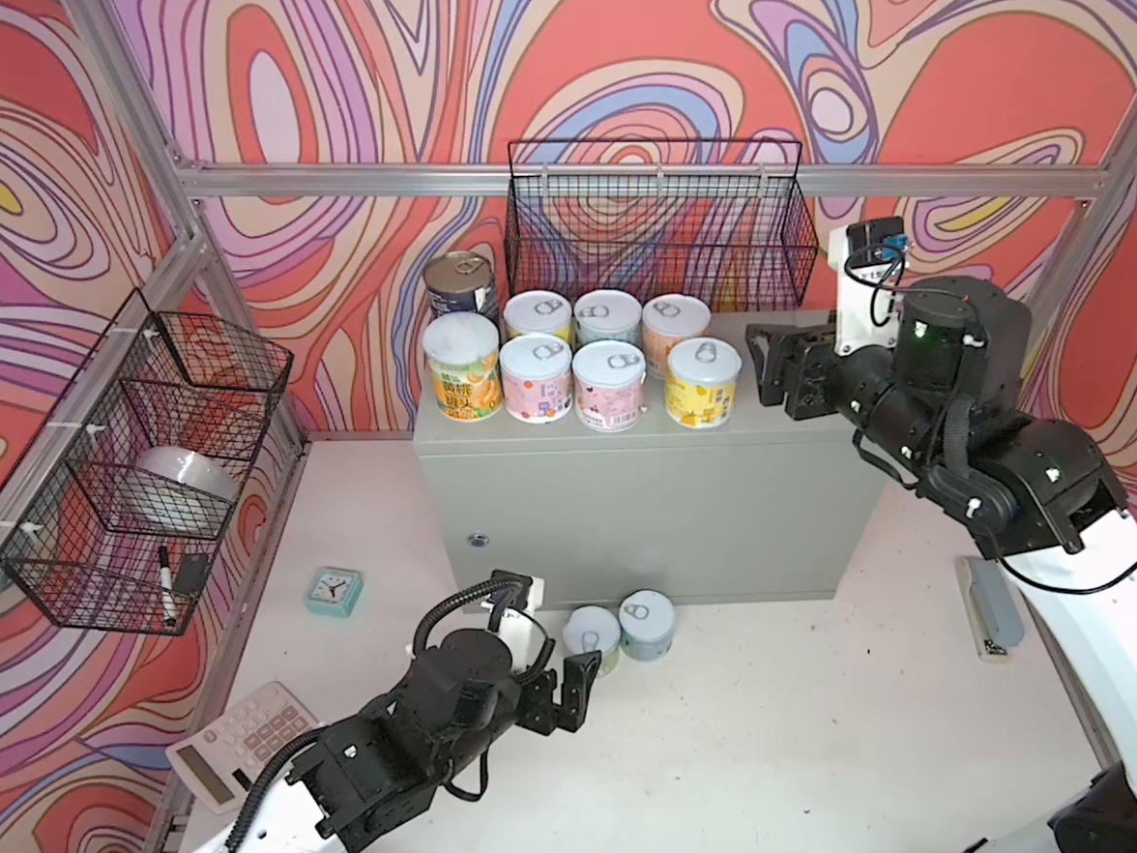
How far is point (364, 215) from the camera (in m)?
0.98
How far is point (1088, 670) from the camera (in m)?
0.43
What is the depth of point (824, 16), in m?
0.82
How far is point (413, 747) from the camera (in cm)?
53.8
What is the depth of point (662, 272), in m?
1.06
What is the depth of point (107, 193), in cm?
80.7
